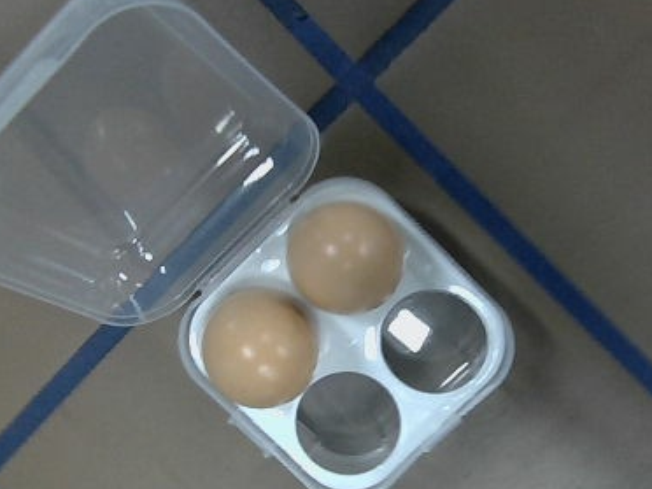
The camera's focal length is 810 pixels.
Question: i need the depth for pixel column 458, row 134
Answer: 0.323m.

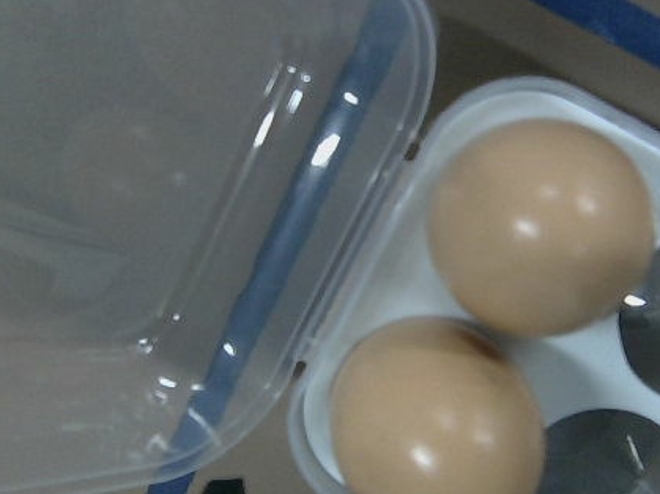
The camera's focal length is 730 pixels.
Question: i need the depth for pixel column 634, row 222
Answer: 0.119m.

